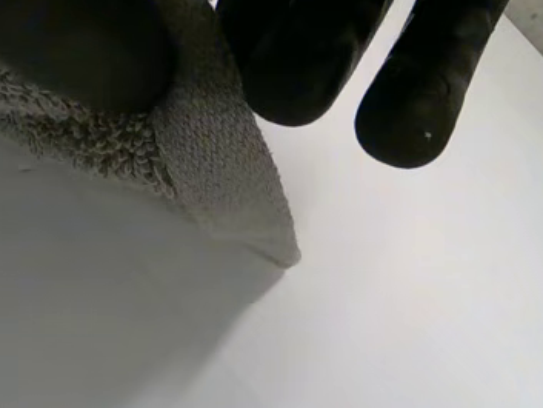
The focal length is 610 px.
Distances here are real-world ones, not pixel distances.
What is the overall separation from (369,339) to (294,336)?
0.04 meters

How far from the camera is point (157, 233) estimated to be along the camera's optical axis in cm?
19.0

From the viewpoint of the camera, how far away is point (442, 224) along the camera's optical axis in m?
0.30

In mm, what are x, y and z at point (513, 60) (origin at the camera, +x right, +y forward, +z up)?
(205, 534, 123)

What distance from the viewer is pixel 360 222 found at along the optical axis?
258mm

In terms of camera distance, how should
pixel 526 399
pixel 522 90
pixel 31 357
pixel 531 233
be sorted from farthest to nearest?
pixel 522 90
pixel 531 233
pixel 526 399
pixel 31 357

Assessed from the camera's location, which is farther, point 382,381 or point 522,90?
point 522,90

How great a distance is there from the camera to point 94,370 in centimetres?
15.5

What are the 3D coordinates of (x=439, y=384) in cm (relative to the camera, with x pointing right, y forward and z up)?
(6.2, 23.6, -6.7)

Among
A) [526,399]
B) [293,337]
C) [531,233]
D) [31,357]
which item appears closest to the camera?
[31,357]

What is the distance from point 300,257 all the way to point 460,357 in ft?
0.27

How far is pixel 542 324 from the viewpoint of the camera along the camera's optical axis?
12.13 inches

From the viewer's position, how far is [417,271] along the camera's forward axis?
0.27 metres

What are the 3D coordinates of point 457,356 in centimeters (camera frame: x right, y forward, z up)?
(7.3, 25.2, -6.0)

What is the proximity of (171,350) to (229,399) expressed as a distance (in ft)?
0.07

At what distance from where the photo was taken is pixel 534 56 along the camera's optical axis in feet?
1.94

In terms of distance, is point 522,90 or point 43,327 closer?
point 43,327

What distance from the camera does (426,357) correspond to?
239 mm

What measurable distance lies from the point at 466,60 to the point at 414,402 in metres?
0.14

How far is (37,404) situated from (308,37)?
10.5cm

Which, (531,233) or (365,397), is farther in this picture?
(531,233)

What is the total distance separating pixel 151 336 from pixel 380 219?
13.0cm

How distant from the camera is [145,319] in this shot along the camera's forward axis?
0.565 ft
